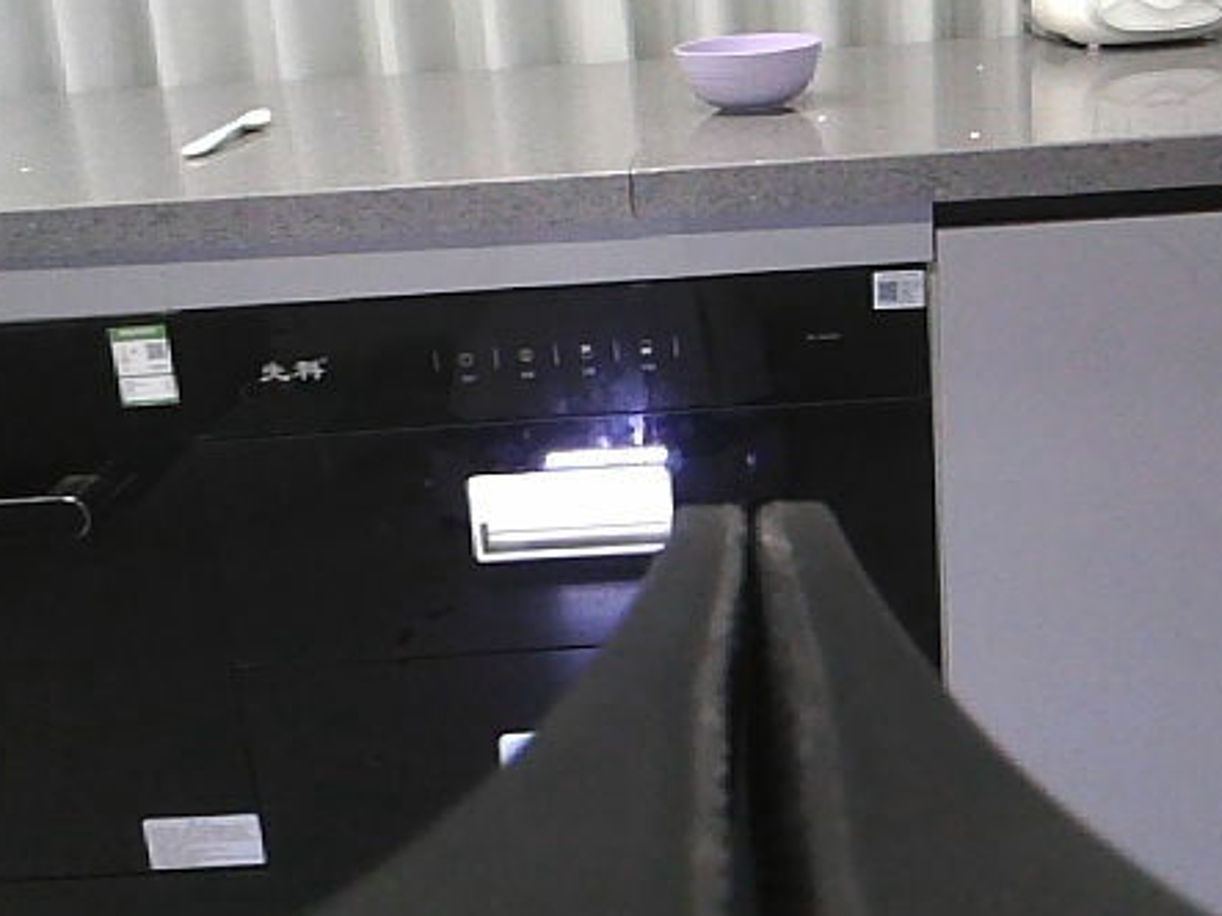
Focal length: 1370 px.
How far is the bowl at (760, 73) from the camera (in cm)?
119.7
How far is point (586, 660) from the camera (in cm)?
113.8
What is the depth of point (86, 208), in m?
1.018
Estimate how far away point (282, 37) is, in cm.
161.9
